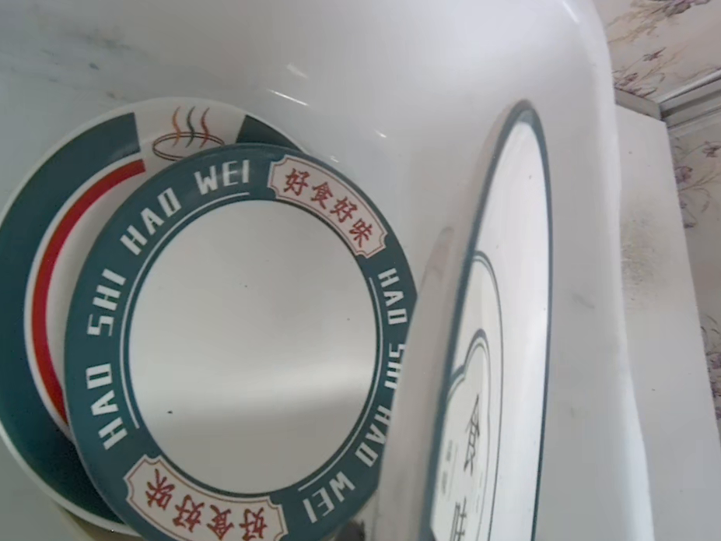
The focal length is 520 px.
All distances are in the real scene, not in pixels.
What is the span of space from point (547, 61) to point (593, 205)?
0.078 metres

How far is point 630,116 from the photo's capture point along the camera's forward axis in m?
0.579

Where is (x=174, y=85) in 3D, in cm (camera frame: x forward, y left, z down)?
(27.8, 9.7, -9.1)

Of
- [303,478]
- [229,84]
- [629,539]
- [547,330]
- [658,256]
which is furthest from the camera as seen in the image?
[658,256]

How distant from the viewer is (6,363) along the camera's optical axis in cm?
19.4

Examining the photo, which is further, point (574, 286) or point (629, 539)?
point (574, 286)

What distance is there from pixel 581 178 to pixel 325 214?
13.3cm

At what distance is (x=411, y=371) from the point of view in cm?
7.7

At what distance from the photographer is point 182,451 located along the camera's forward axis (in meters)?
0.237

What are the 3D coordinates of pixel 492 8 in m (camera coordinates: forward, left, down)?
(0.251, -0.066, -0.121)

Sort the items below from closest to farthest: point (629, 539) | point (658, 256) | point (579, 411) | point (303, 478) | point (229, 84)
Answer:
1. point (629, 539)
2. point (579, 411)
3. point (303, 478)
4. point (229, 84)
5. point (658, 256)

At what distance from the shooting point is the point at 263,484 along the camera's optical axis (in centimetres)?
25.6

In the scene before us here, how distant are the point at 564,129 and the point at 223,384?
0.683 feet

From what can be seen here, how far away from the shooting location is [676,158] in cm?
69.4

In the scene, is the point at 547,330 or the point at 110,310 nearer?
the point at 547,330

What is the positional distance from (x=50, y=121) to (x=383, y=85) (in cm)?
17.2

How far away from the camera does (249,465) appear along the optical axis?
0.838 ft

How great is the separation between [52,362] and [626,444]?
0.779ft

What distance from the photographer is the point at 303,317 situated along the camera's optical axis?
285 millimetres

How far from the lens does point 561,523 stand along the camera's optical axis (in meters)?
0.240

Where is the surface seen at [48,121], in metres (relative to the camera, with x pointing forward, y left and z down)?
(0.245, 0.141, -0.064)

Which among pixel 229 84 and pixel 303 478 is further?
pixel 229 84
